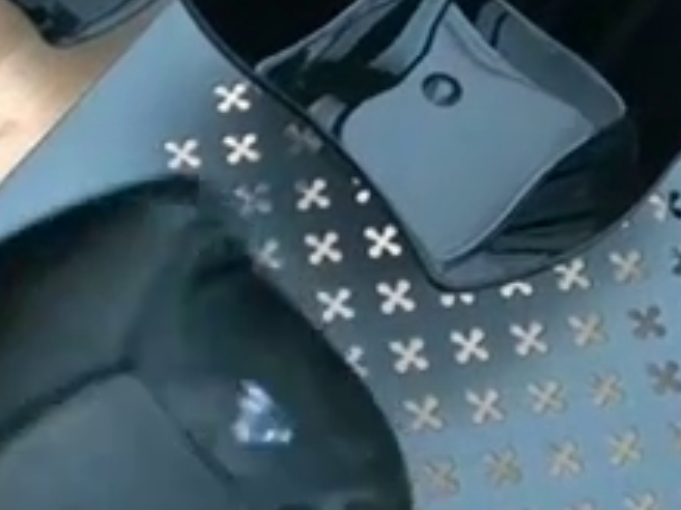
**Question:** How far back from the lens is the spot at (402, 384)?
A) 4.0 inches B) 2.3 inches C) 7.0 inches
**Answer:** C

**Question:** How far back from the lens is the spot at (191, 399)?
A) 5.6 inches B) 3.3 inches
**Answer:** A

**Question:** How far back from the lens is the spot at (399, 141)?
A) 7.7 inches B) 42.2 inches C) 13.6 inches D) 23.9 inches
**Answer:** A

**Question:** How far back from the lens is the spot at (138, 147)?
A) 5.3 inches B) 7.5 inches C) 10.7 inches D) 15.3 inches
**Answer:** B

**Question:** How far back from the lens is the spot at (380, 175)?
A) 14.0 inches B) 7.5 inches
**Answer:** B

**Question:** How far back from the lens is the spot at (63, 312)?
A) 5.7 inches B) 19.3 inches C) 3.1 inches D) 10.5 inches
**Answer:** A

